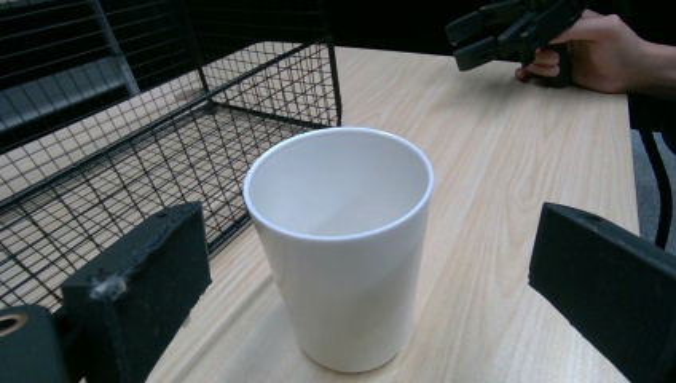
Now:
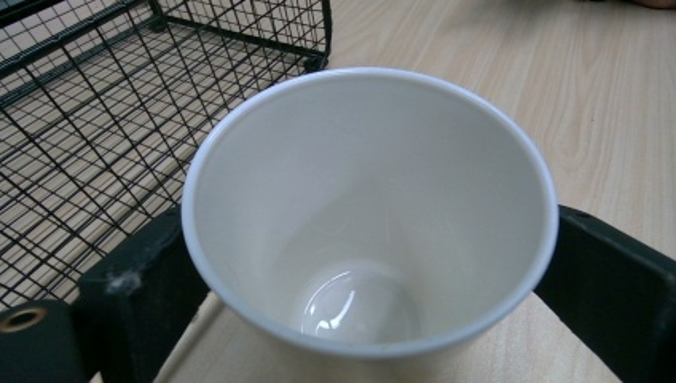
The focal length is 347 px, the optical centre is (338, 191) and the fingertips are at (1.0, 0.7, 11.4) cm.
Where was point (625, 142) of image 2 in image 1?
[572, 191]
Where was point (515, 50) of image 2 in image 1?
[489, 124]
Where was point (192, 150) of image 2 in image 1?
[225, 204]
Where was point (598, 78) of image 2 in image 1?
[554, 145]
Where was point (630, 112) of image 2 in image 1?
[578, 169]
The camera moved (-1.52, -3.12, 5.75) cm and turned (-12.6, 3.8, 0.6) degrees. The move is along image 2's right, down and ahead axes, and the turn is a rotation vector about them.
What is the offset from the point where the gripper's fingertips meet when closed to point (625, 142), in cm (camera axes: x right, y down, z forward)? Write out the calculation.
Match in image 1: (572, 191)
Lens distortion: small
Corrected for the turn = (572, 191) rotated by (12.6, -3.8, -0.6) degrees = (545, 113)
Parallax in x = 545 − 625 = -80 px
Pixels from centre = 545 − 338 = 207 px
Depth = (focal length × move right − pixels from centre × move ahead) ÷ parallax = (347 × (-1.52) − 207 × 5.75) ÷ (-80) = (-527.44 − 1190.25) ÷ (-80) = -1717.69 ÷ (-80) = 21.5 cm
Right of the camera ≈ 18.0 cm
Down from the camera ≈ -3.1 cm
Offset = (right, down, depth) − fingertips = (18.0, -3.1, 21.5) − (1.0, 0.7, 11.4) = (17.0, -3.8, 10.1) cm
Between the fingers? no
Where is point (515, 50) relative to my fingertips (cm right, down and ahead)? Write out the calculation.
Match in image 1: (489, 124)
Lens distortion: small
Corrected for the turn = (489, 124) rotated by (12.6, -3.8, -0.6) degrees = (471, 41)
Parallax in x = 471 − 515 = -44 px
Pixels from centre = 471 − 338 = 133 px
Depth = (focal length × move right − pixels from centre × move ahead) ÷ parallax = (347 × (-1.52) − 133 × 5.75) ÷ (-44) = (-527.44 − 764.75) ÷ (-44) = -1292.19 ÷ (-44) = 29.4 cm
Right of the camera ≈ 15.2 cm
Down from the camera ≈ -12.1 cm
Offset = (right, down, depth) − fingertips = (15.2, -12.1, 29.4) − (1.0, 0.7, 11.4) = (14.2, -12.8, 18.0) cm
Between the fingers? no
